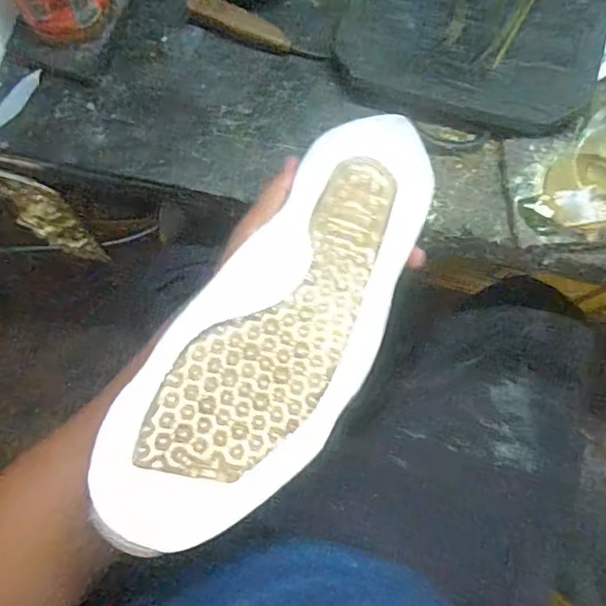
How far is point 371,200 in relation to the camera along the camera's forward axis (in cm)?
35.8

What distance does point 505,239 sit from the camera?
17.61 inches

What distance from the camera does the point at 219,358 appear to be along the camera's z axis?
0.307 metres

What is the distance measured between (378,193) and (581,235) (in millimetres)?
192

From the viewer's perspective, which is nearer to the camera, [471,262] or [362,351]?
[362,351]

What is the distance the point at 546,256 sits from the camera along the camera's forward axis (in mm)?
447

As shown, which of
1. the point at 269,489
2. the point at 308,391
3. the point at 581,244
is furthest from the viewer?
the point at 581,244

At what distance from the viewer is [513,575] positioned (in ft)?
1.195

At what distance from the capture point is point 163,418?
0.285 metres

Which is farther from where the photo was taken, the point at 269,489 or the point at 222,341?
the point at 222,341

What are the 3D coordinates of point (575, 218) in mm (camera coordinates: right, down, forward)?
(156, -49, 295)

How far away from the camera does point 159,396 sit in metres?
0.290

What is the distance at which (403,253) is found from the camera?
1.107ft

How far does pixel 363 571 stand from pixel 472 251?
0.274 m

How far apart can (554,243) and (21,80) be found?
0.508 metres

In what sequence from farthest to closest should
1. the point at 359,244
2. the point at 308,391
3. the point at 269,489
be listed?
the point at 359,244 > the point at 308,391 > the point at 269,489

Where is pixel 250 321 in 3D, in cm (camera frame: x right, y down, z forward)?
(-3.2, 1.1, 31.6)

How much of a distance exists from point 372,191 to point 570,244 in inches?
7.69

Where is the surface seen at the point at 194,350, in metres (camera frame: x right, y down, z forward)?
(-0.064, 0.028, 0.305)

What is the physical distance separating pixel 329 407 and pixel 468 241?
0.233 metres

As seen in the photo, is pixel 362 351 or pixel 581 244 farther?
pixel 581 244

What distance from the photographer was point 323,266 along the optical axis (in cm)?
33.3

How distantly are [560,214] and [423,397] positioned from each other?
0.626 feet
